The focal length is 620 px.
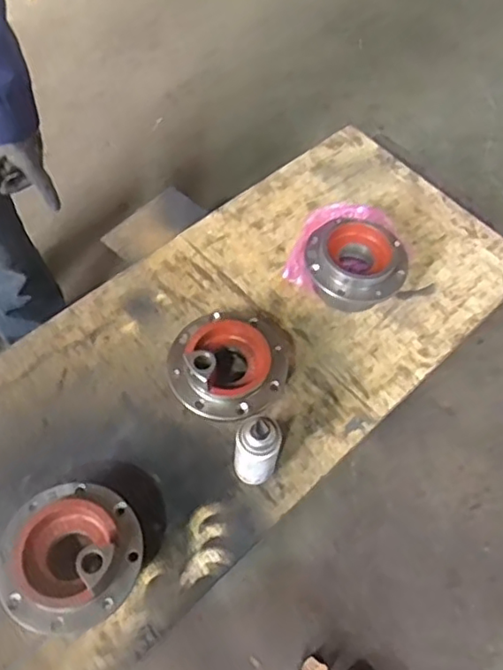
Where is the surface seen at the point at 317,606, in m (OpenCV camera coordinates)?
(0.140, 0.571, 1.324)

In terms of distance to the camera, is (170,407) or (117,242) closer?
(170,407)

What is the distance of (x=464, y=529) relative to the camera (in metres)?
1.394

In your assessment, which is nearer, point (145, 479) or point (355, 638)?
point (145, 479)

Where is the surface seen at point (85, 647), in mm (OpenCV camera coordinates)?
(-216, 406, 827)

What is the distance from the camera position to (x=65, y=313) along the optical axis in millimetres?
1081

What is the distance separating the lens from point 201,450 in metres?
0.970

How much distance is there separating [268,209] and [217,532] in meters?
0.628

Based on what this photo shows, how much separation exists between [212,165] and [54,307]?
2.669 feet

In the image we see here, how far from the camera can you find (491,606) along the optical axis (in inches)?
52.52

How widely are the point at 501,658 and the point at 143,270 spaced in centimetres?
107.9

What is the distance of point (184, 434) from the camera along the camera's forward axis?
3.229 feet

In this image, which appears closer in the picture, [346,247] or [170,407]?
[170,407]

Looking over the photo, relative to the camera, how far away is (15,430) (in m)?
0.964

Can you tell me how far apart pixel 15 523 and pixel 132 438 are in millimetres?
209

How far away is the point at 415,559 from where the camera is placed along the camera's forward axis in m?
1.366

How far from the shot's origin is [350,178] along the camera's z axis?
4.174 feet

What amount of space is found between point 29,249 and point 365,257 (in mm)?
652

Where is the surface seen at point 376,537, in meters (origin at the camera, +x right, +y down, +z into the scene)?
(0.275, 0.446, 1.379)

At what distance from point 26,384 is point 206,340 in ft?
0.988

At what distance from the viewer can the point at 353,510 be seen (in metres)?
1.393

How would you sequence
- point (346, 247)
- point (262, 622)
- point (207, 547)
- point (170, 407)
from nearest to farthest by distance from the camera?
1. point (207, 547)
2. point (170, 407)
3. point (346, 247)
4. point (262, 622)

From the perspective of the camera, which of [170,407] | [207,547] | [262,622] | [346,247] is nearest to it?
[207,547]
